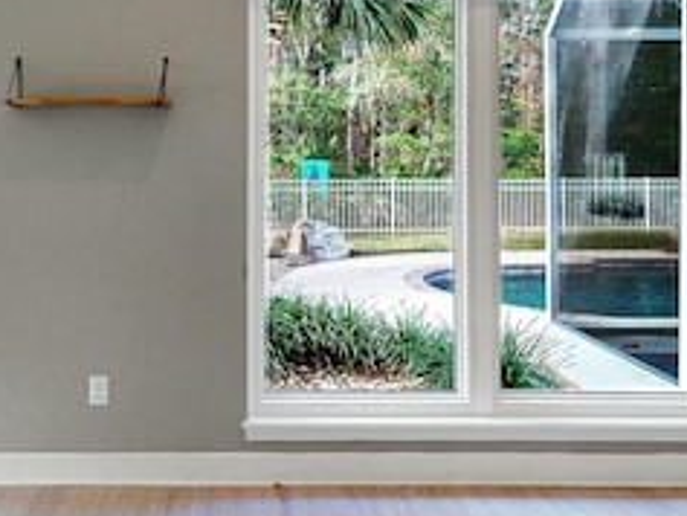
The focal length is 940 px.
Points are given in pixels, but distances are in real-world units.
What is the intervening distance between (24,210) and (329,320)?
4.09 feet

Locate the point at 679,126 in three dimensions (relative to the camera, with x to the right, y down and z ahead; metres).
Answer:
(1.32, -0.52, 3.65)

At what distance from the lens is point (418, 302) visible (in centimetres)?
377

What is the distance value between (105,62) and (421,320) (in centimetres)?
158

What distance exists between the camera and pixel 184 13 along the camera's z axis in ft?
11.5

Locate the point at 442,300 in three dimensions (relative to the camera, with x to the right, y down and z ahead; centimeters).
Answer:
(39, 16, 376)

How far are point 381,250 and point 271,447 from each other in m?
0.86

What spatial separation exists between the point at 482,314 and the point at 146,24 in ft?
5.61

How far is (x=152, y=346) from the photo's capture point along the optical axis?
364 cm

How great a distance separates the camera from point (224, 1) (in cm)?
349

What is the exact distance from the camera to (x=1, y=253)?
3592mm

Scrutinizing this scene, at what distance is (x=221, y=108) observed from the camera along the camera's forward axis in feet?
11.6

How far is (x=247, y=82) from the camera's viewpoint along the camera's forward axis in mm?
3532

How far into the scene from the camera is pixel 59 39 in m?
3.50

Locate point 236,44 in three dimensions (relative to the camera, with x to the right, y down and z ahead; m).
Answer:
(-0.41, -0.81, 3.51)

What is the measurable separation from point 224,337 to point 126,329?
374mm

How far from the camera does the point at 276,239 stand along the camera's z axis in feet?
12.2

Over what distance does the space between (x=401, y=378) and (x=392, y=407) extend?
12cm
